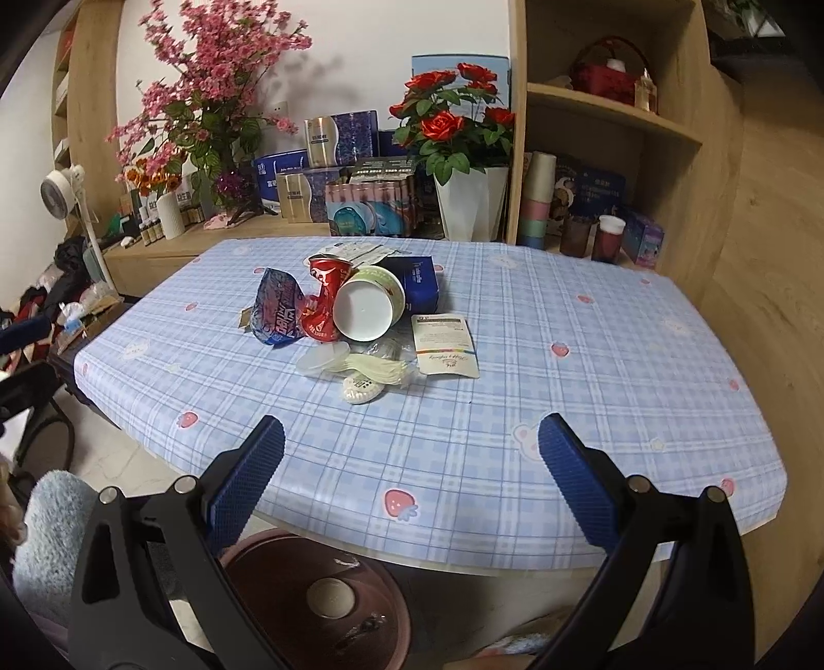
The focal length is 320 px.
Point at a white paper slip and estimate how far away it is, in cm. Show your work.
Position in the image: (444, 350)
Endpoints: (415, 348), (473, 345)
Size in pixels = sqrt((473 - 415)^2 + (348 - 345)^2) = 58 px
Physical size ≈ 6.9 cm
Depth = focal length * physical size / size in pixels = 320 * 6.9 / 58 = 38.1 cm
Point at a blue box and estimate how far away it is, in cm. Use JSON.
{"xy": [267, 166], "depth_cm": 93.3}
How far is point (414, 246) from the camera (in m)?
0.646
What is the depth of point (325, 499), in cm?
23.4
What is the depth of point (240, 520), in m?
0.070
